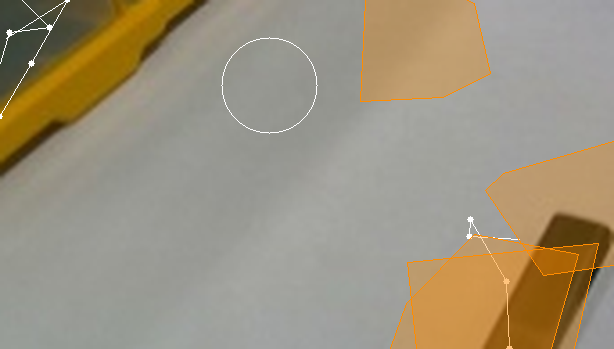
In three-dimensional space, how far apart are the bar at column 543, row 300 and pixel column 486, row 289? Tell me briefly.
Around 1.9 centimeters.
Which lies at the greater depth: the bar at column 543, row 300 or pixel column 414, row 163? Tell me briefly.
Pixel column 414, row 163, I'd say.
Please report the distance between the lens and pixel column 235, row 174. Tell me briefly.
It's roughly 31.3 centimeters from the lens.
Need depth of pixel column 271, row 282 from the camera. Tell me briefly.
About 26.6 centimeters.
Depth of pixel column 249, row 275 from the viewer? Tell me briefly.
Around 27.0 centimeters.
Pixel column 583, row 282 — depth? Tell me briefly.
Roughly 24.7 centimeters from the viewpoint.
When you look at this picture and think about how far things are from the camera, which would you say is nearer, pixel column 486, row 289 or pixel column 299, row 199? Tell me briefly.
It looks like pixel column 486, row 289 is nearer.
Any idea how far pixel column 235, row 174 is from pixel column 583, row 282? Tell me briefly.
~13.0 centimeters
